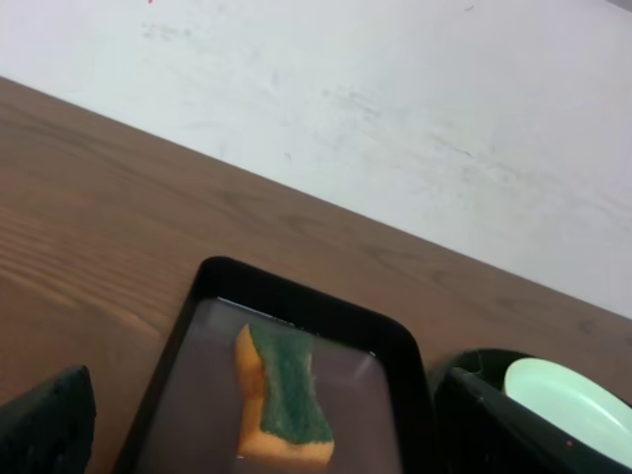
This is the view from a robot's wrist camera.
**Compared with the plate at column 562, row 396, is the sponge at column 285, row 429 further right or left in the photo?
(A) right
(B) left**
(B) left

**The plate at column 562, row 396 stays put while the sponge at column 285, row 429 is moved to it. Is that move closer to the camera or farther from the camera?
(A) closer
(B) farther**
(B) farther

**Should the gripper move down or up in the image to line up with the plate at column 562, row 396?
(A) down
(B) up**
(A) down

